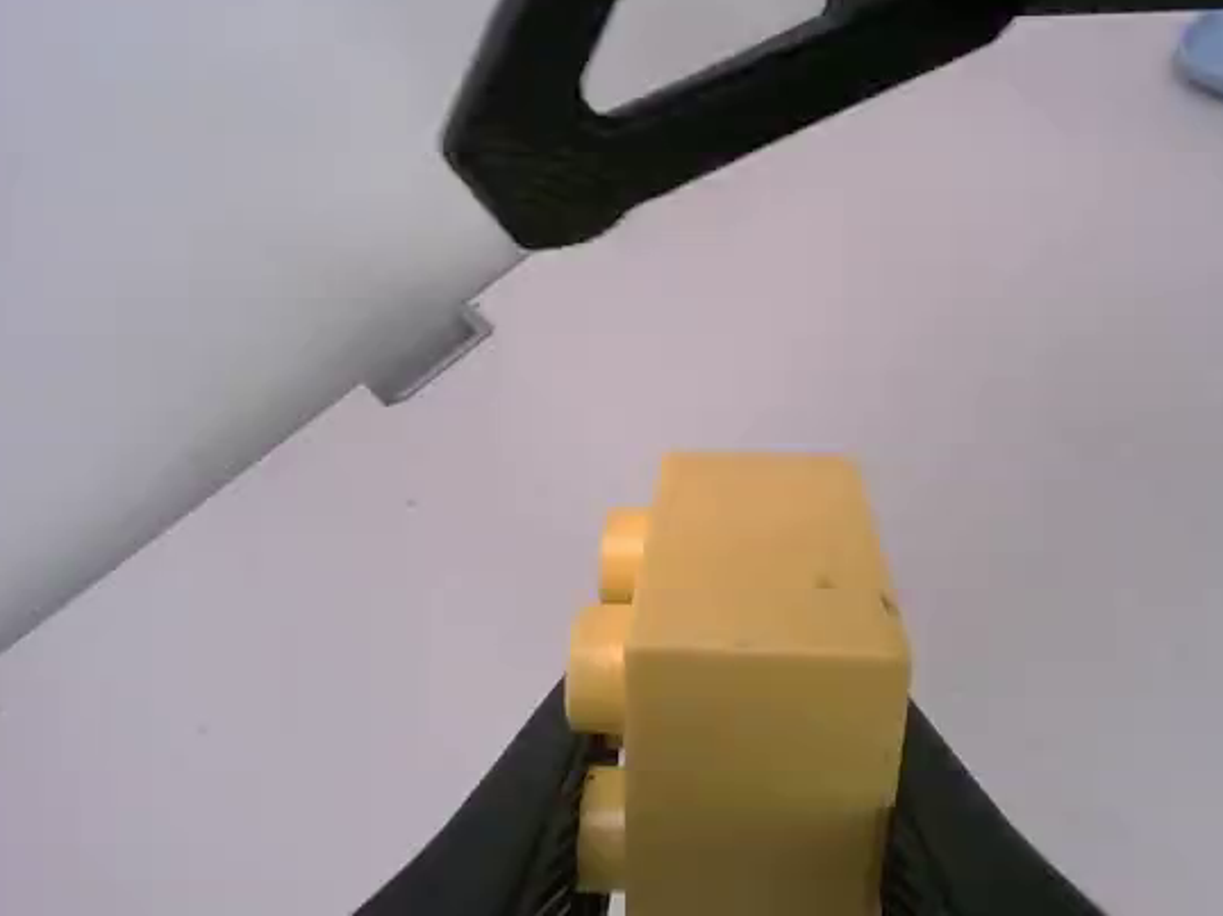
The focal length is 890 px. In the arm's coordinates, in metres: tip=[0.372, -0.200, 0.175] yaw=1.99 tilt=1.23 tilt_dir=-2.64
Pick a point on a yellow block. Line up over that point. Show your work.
Yellow block: at (767, 655)
Where the gripper would land: (722, 701)
Offset right in the picture ≈ 0.010 m
Offset up in the picture ≈ -0.012 m (measured in the arm's xy plane; from this camera angle, the point appears above the landing spot)
Picture right, in the arm's axes = (cos(yaw), sin(yaw)) = (cos(1.99), sin(1.99)) = (-0.407, 0.913)
Picture up, in the arm's axes = (-sin(yaw), cos(yaw)) = (-0.913, -0.407)
Move = offset right × picture right + offset up × picture up = 0.010 × (-0.407, 0.913) + (-0.012) × (-0.913, -0.407) = (0.007, 0.014) m
Goal = tip + move = (0.372, -0.200) + (0.007, 0.014) = (0.379, -0.186) m
Length of the move = √(0.007² + 0.014²) = 0.016 m
Lined up already (within 0.02 m)? 0.016 < 0.02, so yes
